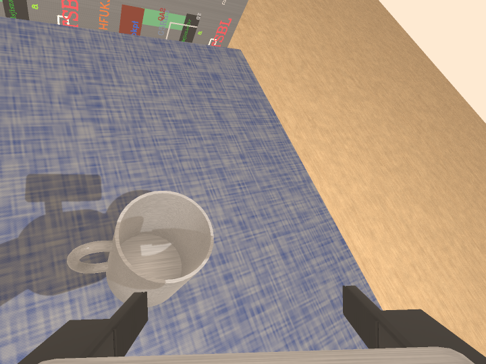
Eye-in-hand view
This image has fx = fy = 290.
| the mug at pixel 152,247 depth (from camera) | 37 centimetres |
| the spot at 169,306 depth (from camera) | 35 centimetres |
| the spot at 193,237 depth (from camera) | 33 centimetres |
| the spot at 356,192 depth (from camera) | 182 centimetres |
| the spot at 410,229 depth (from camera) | 186 centimetres |
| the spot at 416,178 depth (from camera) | 222 centimetres |
